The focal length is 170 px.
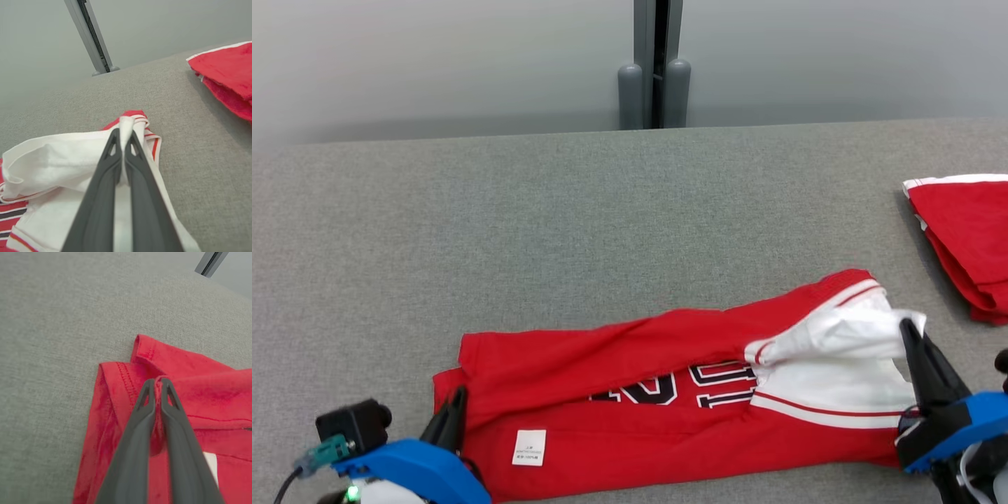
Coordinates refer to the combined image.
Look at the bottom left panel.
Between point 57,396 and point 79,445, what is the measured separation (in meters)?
0.04

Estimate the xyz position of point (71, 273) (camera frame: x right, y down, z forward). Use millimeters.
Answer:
(-60, -118, 202)

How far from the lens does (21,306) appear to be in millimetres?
165

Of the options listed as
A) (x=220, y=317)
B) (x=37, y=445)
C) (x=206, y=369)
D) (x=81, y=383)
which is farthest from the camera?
(x=220, y=317)

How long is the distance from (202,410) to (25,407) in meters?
0.14

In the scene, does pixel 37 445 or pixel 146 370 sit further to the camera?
pixel 146 370

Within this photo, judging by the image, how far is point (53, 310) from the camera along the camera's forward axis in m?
0.17

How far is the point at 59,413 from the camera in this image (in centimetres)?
13.1

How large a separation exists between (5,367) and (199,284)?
302mm

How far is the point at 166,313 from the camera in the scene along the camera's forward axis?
0.21 meters

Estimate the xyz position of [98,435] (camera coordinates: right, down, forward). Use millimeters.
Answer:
(-18, 39, 126)

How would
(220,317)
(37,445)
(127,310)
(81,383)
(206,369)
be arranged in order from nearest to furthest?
(37,445)
(81,383)
(206,369)
(127,310)
(220,317)

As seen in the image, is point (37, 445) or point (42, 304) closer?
point (37, 445)

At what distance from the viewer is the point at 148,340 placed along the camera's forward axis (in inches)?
6.36

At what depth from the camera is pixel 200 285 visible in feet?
0.91

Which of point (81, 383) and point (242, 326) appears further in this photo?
point (242, 326)

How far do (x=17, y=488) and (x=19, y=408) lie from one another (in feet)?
0.16

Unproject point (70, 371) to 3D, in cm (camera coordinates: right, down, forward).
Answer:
(-4.2, -0.5, 14.6)

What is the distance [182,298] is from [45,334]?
0.608 feet

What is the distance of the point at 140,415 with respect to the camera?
3.05 inches

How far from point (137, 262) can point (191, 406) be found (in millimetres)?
235

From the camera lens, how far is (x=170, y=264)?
286 mm

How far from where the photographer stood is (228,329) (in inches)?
8.90
